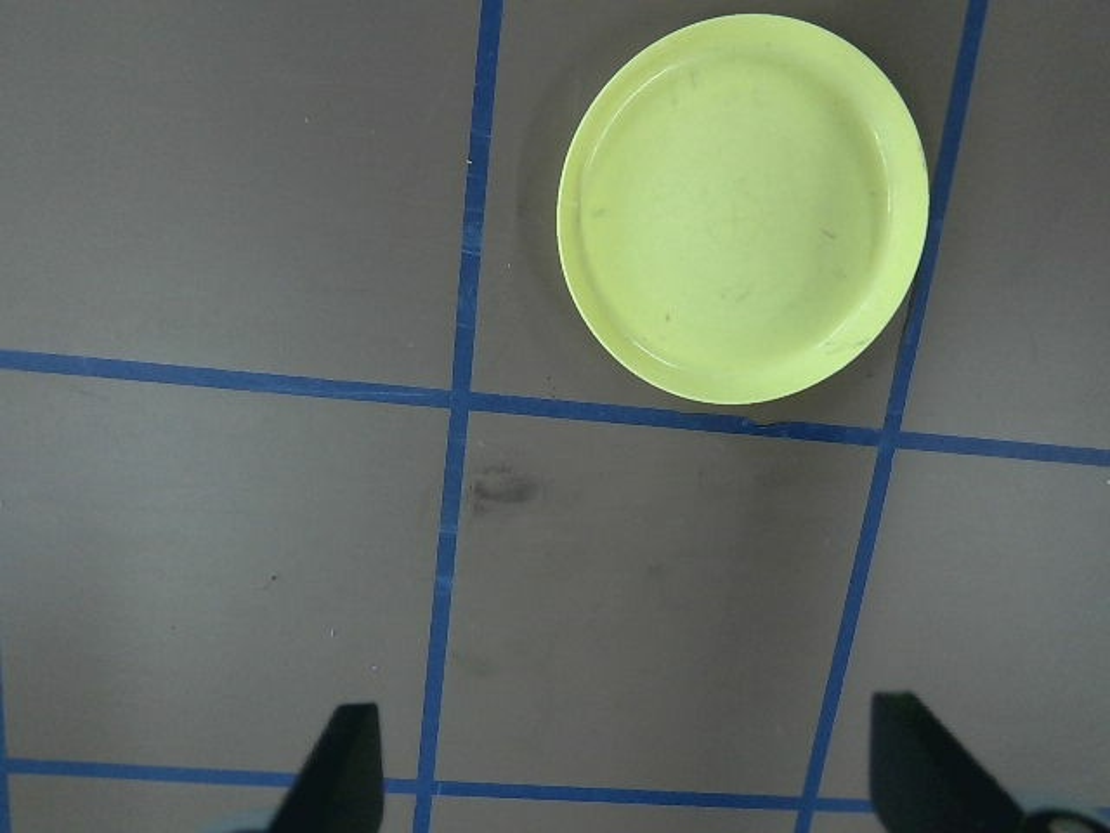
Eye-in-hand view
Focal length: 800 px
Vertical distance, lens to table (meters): 0.41
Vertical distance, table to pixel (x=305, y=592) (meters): 0.00
